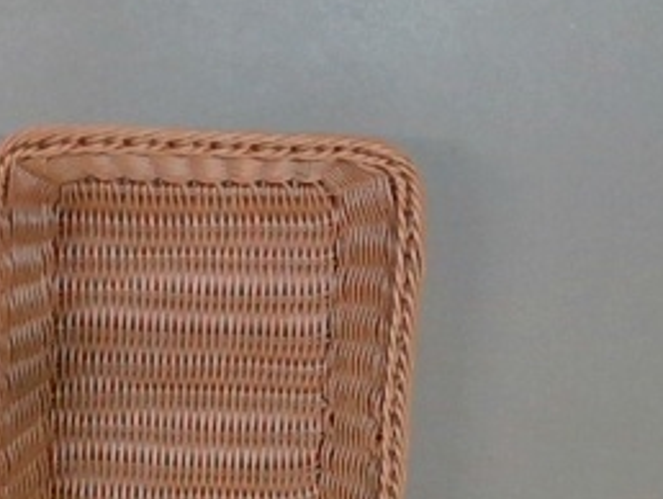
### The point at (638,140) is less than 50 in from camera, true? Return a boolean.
true

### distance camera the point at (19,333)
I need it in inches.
21.8 in

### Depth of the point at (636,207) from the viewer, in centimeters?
63.8 cm

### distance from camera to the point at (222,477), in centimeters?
62.2 cm

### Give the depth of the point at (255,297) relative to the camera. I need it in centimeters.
60.8 cm

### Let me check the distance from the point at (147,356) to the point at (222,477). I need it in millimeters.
90 mm

